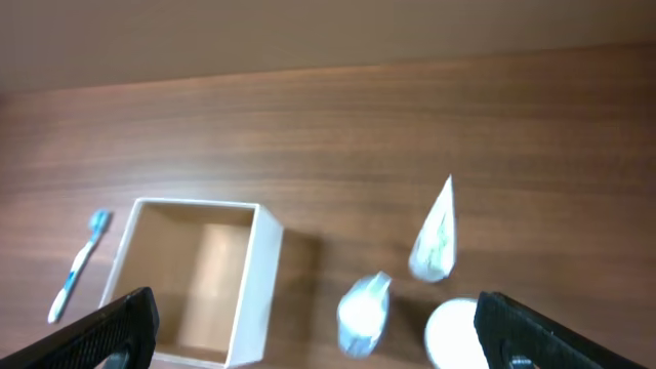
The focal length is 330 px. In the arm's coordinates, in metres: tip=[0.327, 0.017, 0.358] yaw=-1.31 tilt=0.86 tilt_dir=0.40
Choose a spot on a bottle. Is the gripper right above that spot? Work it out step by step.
Bottle: at (361, 306)
Where the gripper would land: (365, 323)
Offset right in the image ~ -0.003 m
Offset up in the image ~ 0.013 m
Image right, in the arm's axes = (cos(yaw), sin(yaw)) = (cos(-1.31), sin(-1.31)) = (0.258, -0.966)
Image up, in the arm's axes = (-sin(yaw), cos(yaw)) = (0.966, 0.258)
Move = offset right * image right + offset up * image up = -0.003 * (0.258, -0.966) + 0.013 * (0.966, 0.258) = (0.012, 0.006) m
Target = tip + move = (0.327, 0.017) + (0.012, 0.006) = (0.339, 0.023) m
Length of the move = sqrt(0.012**2 + 0.006**2) = 0.013 m
Lined up (within 0.02 m)? 0.013 < 0.02, so yes
